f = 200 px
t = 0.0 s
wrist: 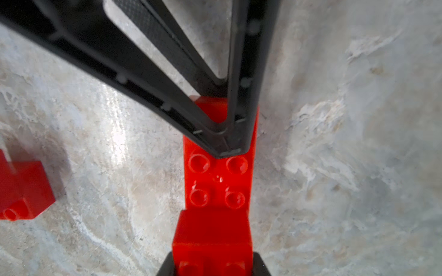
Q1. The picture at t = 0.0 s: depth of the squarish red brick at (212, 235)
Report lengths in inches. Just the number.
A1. 3.1

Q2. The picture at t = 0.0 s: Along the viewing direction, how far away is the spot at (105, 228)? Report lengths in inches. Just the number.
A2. 6.0

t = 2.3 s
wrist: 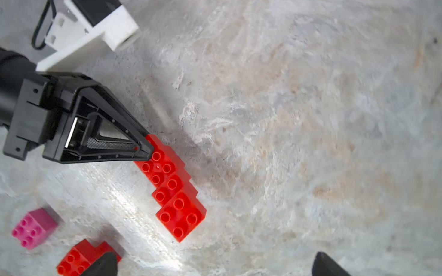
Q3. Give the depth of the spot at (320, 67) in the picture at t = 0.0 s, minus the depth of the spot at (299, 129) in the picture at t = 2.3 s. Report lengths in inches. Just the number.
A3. -5.4

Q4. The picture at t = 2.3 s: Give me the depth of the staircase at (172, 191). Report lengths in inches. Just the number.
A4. 7.8

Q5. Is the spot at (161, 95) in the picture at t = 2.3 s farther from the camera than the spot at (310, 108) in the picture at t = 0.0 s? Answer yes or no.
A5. yes

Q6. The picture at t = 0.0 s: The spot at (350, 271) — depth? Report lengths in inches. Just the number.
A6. 6.2

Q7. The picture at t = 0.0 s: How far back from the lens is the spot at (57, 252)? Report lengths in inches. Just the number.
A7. 6.4

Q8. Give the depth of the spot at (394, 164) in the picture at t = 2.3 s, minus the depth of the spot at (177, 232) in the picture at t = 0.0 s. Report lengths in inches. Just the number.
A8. 6.6

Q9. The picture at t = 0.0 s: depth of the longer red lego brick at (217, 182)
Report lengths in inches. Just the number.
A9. 3.5

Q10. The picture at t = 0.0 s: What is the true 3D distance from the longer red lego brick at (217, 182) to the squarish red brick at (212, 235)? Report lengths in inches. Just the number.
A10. 0.8

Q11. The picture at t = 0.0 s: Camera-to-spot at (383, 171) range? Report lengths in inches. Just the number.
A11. 5.1

